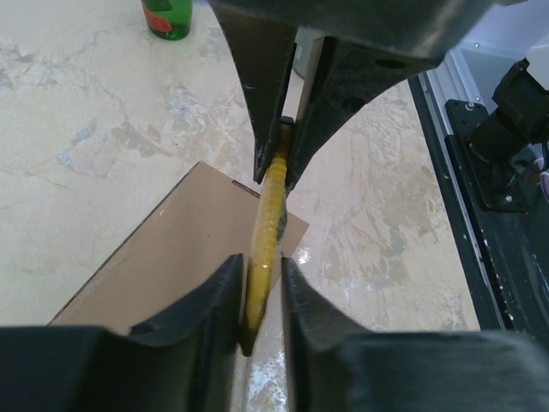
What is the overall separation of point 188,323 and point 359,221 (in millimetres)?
337

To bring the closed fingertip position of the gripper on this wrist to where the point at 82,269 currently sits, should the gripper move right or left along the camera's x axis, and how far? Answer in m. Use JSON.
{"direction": "left", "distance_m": 0.172}

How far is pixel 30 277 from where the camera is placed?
29.0cm

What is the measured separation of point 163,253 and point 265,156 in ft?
0.577

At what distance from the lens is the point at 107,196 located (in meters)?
0.342

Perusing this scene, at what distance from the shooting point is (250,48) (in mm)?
99

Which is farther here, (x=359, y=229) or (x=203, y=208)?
(x=359, y=229)

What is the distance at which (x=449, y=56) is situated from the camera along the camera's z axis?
1.989ft

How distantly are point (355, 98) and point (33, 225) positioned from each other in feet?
1.085

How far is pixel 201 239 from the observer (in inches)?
11.98

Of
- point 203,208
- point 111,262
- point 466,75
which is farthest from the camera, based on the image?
point 466,75

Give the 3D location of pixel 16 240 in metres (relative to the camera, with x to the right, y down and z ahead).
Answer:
(-0.241, 0.029, 0.302)

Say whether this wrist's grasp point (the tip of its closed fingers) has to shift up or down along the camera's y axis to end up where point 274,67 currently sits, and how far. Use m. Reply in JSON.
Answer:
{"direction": "up", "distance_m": 0.069}

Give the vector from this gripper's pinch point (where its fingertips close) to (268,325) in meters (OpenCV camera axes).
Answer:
(-0.002, 0.085, 0.165)

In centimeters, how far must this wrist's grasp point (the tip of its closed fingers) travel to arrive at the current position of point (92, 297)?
18.6

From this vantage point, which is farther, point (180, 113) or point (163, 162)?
point (180, 113)

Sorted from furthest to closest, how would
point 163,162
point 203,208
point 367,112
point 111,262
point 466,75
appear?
point 466,75 > point 367,112 > point 163,162 > point 203,208 > point 111,262

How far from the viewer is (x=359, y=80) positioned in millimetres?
104

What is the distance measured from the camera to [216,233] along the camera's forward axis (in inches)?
12.24

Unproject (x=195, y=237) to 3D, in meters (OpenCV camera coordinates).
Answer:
(-0.077, 0.026, 0.304)

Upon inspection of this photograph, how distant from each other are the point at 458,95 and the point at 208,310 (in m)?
0.604

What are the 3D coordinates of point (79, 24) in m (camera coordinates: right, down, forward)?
(-0.277, -0.254, 0.456)

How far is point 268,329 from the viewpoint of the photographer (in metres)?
0.311

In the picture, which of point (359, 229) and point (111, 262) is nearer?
point (111, 262)

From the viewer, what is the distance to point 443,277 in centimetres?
38.0

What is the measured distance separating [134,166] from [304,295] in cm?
32.4

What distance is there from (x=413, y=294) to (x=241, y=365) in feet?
0.646
